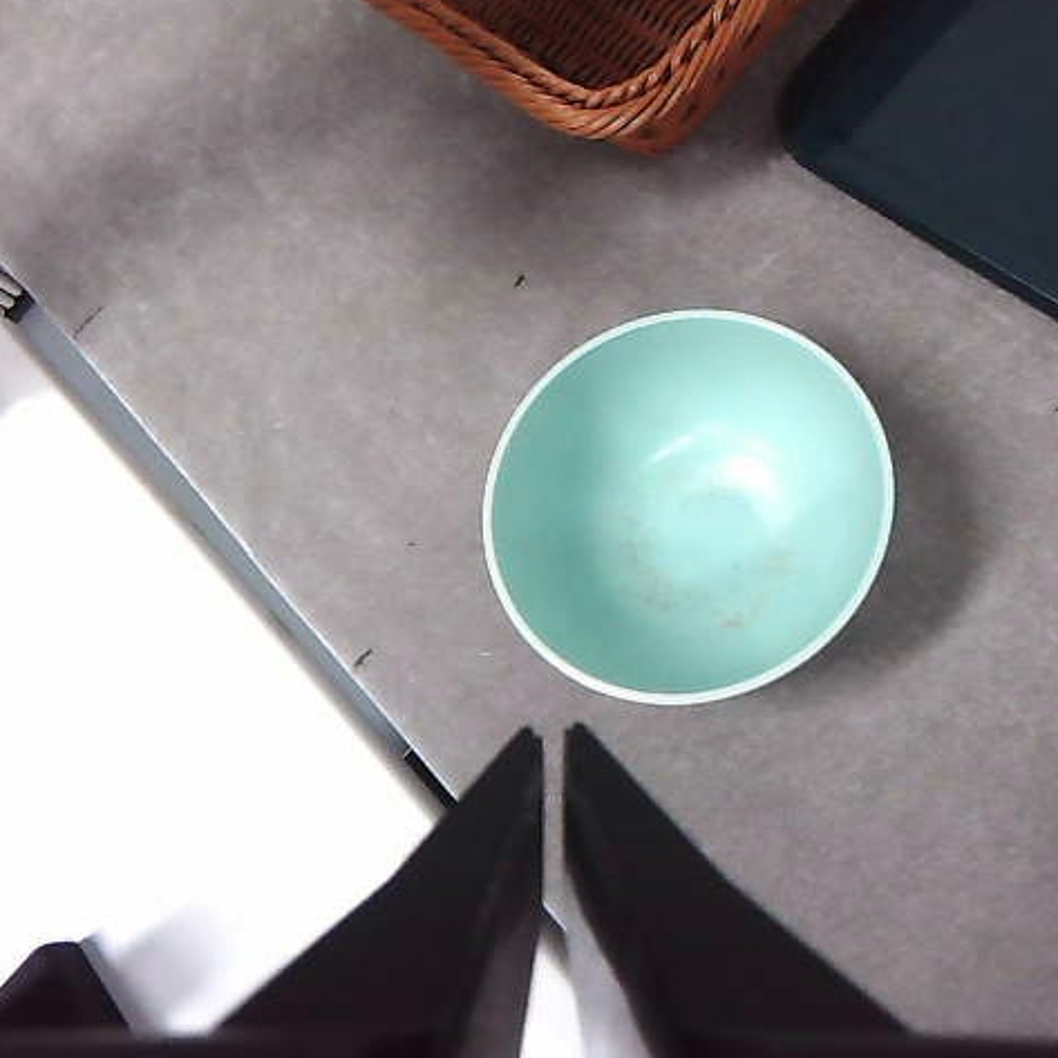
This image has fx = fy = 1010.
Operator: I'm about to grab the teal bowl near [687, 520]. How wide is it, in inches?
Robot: 4.7 in
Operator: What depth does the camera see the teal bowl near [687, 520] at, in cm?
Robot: 34.7 cm
